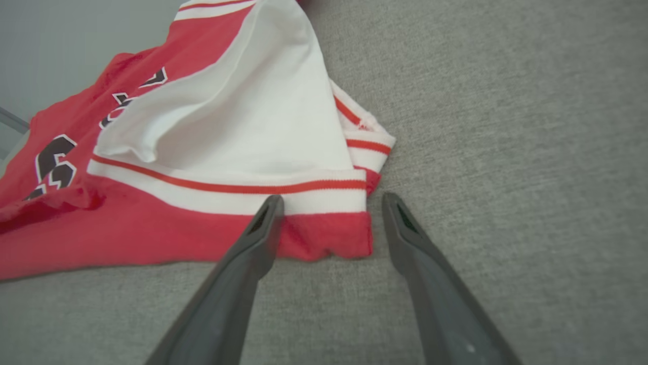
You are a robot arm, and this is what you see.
Q1. Which has more distance from the camera: point <337, 311> or point <116, 309>?
A1. point <116, 309>

Q2. camera to point <282, 44> distance pls
(in centimeters) Number only.
A2. 13.5

Q3. How far is point <281, 32> from me, looking through this camera (centimeters)? Number only.
A3. 13.2

